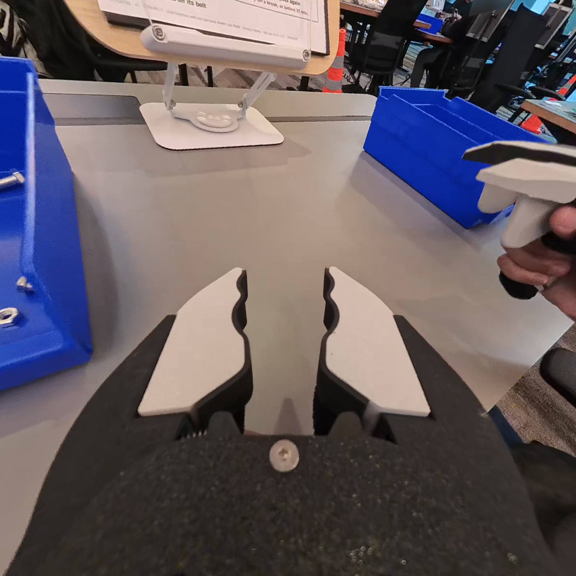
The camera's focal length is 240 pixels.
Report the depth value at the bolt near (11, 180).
Approximately 257 mm.

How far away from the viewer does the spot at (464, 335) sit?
It's roughly 267 mm from the lens.

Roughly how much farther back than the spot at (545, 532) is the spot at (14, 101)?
Close to 56 mm.

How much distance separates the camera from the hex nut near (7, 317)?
The hex nut near (7, 317) sits about 187 mm away.

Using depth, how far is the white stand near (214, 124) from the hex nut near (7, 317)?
About 398 mm apart.

